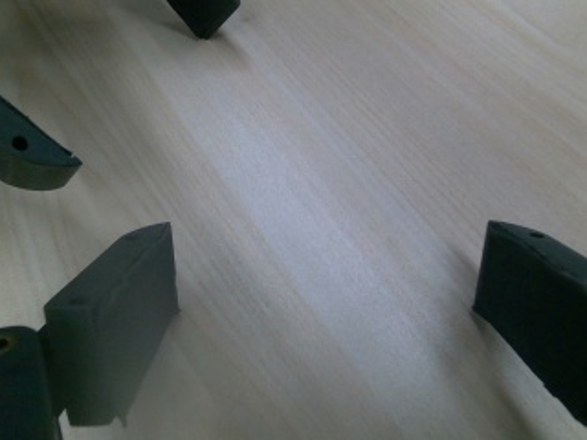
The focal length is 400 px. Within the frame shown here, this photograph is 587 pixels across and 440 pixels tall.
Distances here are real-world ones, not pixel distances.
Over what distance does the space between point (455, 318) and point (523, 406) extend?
2.4cm

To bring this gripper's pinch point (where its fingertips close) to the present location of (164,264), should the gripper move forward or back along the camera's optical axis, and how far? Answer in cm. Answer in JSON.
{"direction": "back", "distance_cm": 3.4}

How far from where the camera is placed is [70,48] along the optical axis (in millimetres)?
145

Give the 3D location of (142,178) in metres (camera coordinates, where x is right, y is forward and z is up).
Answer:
(-0.046, 0.121, 0.013)

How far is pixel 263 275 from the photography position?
10.7cm

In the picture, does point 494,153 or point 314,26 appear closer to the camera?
point 494,153

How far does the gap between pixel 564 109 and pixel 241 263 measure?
0.112 metres

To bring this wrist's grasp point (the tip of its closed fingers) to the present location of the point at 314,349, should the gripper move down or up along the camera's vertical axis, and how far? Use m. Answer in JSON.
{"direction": "down", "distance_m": 0.026}

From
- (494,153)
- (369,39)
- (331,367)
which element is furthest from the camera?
(369,39)

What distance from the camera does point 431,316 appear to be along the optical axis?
102 millimetres

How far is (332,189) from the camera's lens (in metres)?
0.117

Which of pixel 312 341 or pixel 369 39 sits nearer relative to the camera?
pixel 312 341

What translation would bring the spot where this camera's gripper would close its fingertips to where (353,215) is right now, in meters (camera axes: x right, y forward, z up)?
(0.009, 0.001, 0.008)

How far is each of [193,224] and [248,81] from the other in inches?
2.14

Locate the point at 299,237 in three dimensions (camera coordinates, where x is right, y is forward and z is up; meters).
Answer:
(0.002, 0.112, -0.005)

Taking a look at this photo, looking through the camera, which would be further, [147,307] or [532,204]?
[532,204]

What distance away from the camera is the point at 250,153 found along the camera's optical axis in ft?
0.405

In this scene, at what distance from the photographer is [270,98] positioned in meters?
0.132

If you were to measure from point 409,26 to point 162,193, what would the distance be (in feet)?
0.344

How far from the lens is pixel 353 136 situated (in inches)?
4.91

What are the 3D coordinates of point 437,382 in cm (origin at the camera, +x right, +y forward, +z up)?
(3.4, 9.5, -3.9)

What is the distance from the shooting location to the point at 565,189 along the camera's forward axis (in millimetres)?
115

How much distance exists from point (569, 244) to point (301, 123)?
84mm

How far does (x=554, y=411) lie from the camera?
9.2 cm

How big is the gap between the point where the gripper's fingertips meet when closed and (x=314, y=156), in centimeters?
2.8

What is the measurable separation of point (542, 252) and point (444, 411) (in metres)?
0.045

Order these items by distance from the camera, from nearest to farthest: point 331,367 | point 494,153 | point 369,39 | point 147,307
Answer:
point 147,307 → point 331,367 → point 494,153 → point 369,39
